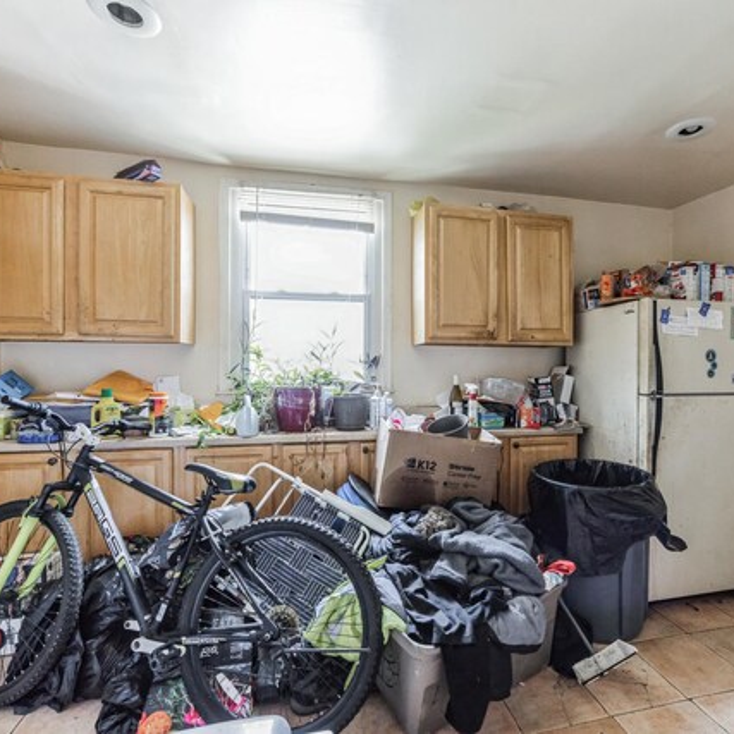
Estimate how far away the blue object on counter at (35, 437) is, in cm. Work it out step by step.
Endpoints: (16, 436), (60, 437)
True size ≈ 20.3 cm
Apparent size = sqrt((60 - 16)^2 + (437 - 436)^2) = 44 px
Focal length ≈ 460 px
Distance from the camera = focal length * true size / apparent size = 460 * 20.3 / 44 = 212.2 cm
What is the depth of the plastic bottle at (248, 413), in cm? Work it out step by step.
Endpoints: (247, 394), (247, 437)
True size ≈ 22.9 cm
Apparent size = 437 - 394 = 43 px
Distance from the camera = focal length * true size / apparent size = 460 * 22.9 / 43 = 245.0 cm
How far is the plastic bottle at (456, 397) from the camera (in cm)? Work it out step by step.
Endpoints: (456, 375), (456, 414)
True size ≈ 24.9 cm
Apparent size = 414 - 375 = 39 px
Distance from the camera = focal length * true size / apparent size = 460 * 24.9 / 39 = 293.7 cm
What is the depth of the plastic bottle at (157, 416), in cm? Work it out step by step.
Endpoints: (158, 391), (158, 435)
True size ≈ 22.8 cm
Apparent size = 435 - 391 = 44 px
Distance from the camera = focal length * true size / apparent size = 460 * 22.8 / 44 = 238.4 cm
